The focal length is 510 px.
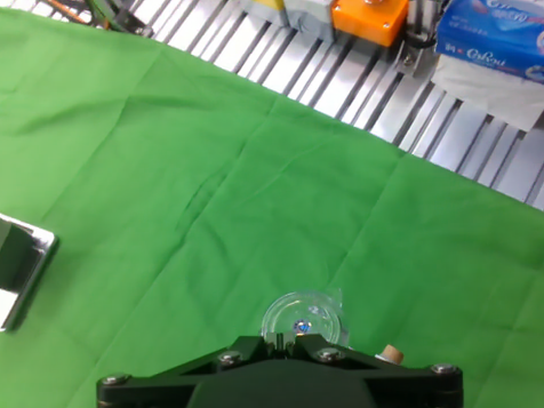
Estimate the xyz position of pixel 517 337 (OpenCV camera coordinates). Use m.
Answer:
(0.243, 0.133, 0.508)

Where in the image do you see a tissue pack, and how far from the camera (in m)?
[509, 40], 0.529 m

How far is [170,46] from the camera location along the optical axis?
71.6cm

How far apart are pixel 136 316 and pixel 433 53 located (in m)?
0.48

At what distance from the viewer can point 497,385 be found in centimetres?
49.8

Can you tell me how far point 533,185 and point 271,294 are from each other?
312 mm

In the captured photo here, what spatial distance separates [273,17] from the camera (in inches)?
27.28

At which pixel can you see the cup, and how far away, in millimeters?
[304, 317], 405 millimeters

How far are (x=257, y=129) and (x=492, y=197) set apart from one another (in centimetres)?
28.7

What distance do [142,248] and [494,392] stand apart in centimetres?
41.2

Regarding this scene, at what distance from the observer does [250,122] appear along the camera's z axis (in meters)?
0.65

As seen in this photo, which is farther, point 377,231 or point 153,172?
point 153,172

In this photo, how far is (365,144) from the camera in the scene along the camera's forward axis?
0.61 m

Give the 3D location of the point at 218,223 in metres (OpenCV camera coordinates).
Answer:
(-0.063, 0.023, 0.617)

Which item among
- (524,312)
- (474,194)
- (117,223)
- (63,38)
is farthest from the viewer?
(63,38)

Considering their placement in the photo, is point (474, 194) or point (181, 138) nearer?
point (474, 194)

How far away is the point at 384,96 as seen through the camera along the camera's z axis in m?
0.64

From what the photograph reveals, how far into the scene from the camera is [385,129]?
0.62 m

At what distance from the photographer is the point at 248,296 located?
0.58m
